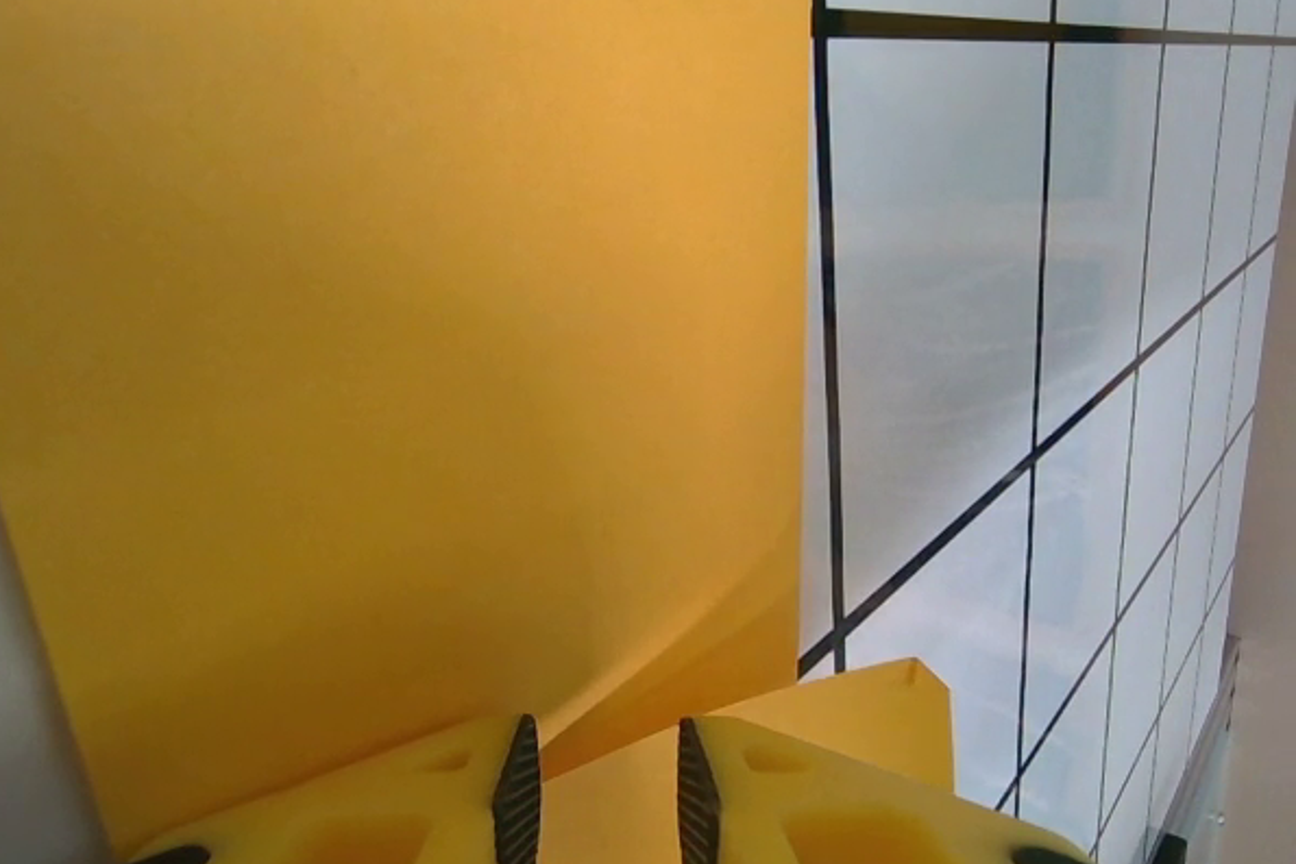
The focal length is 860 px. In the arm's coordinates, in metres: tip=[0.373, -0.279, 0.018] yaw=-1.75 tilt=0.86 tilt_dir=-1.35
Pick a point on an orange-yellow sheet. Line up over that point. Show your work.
Orange-yellow sheet: pixel (360, 244)
Spot straight below the gripper: (558, 730)
Error right in the picture ≈ -0.024 m
Error up in the picture ≈ 0.054 m
Picture right, in the arm's axes = (cos(yaw), sin(yaw)) = (cos(-1.75), sin(-1.75)) = (-0.178, -0.984)
Picture up, in the arm's axes = (-sin(yaw), cos(yaw)) = (0.984, -0.178)
Move = error right · picture right + error up · picture up = -0.024 · (-0.178, -0.984) + 0.054 · (0.984, -0.178) = (0.057, 0.014) m
Goal = tip + move = (0.373, -0.279) + (0.057, 0.014) = (0.430, -0.265) m
Distance to move = √(0.057² + 0.014²) = 0.059 m
Lined up to begin with (within 0.02 m)? 0.059 ≥ 0.02, so no
